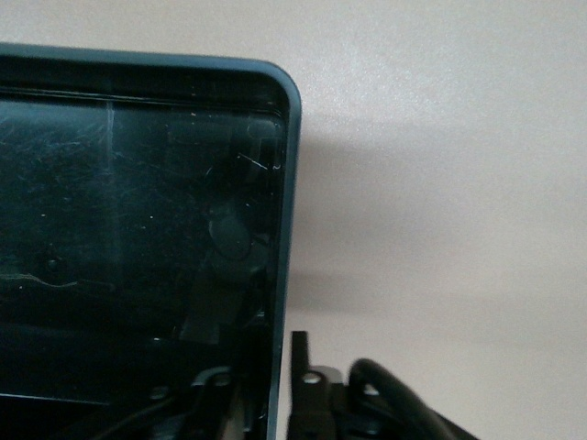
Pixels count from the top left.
Guess how far point 537,69 is from the lens. Answer: Approximately 20.0 centimeters.
depth of point 126,382 Answer: Approximately 23.9 centimeters.
How far away from the viewer does point 455,152 sit? Answer: Approximately 21.4 centimeters.
From where this photo was taken, how far away is point 81,358? Answer: Approximately 23.8 centimeters.
Judging by depth only, is point 282,71 nearer to the viewer than point 306,155? Answer yes or no. Answer: Yes.
What distance separates point 282,71 from point 81,358? Answer: Approximately 24.0 centimeters.
